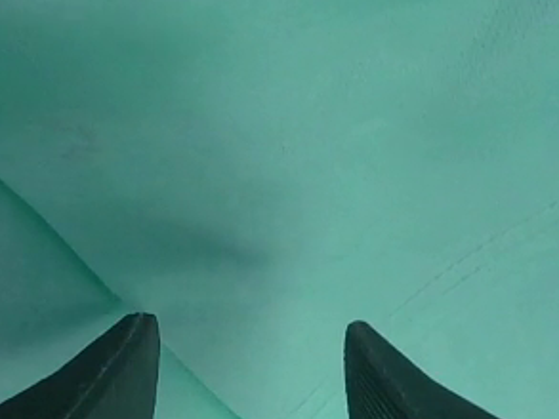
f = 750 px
**Question:** How far back from the lens is the spot at (214,107)?
**Answer:** About 14.6 centimeters.

**Question:** Could you work out the distance between the spot at (546,387) and the spot at (178,237)?
**Answer:** About 14.2 centimeters.

**Question:** the depth at the spot at (178,237)?
**Answer:** About 15.6 centimeters.

**Question:** Tell me how far into the scene the spot at (361,4) sits, measured from the camera.
**Answer:** About 14.9 centimeters.

**Question:** how far away is the spot at (159,301) from the camera in this shot
**Answer:** About 16.2 centimeters.

